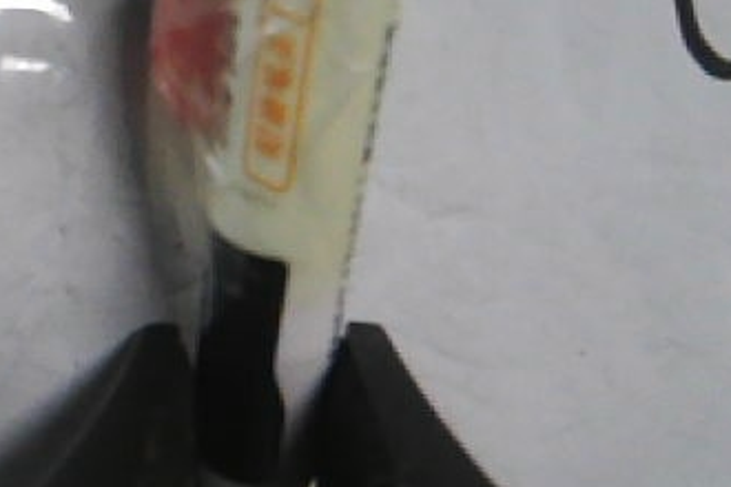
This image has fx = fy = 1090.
Under 0.03 m from my fingertips to the marker at (293, 118)? Write 1 for yes and 0 for no.
0
